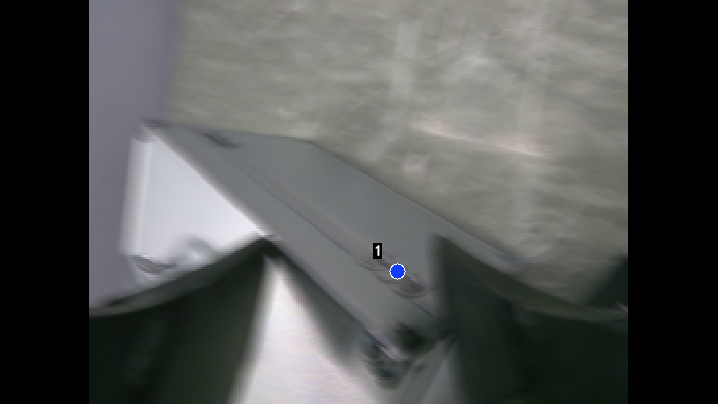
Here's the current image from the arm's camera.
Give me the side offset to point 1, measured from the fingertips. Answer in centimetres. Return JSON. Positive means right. {"right_cm": 2.1}
